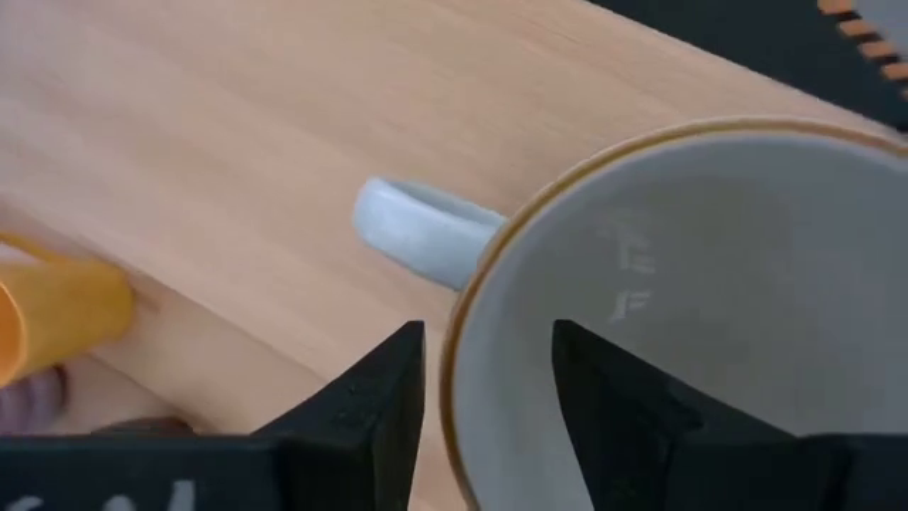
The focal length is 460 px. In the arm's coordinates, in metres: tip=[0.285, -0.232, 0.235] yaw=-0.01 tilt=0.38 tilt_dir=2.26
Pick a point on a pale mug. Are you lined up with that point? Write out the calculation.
Pale mug: pixel (681, 284)
Spot straight below the gripper: (527, 287)
Error right in the picture ≈ 0.049 m
Error up in the picture ≈ 0.009 m
Picture right, in the arm's axes = (cos(yaw), sin(yaw)) = (cos(-0.01), sin(-0.01)) = (1.000, -0.010)
Picture up, in the arm's axes = (-sin(yaw), cos(yaw)) = (0.010, 1.000)
Move = error right × picture right + error up × picture up = 0.049 × (1.000, -0.010) + 0.009 × (0.010, 1.000) = (0.049, 0.009) m
New position = tip + move = (0.285, -0.232) + (0.049, 0.009) = (0.334, -0.223) m
Distance to move = √(0.049² + 0.009²) = 0.050 m
Lined up (within 0.02 m)? 0.050 ≥ 0.02, so no
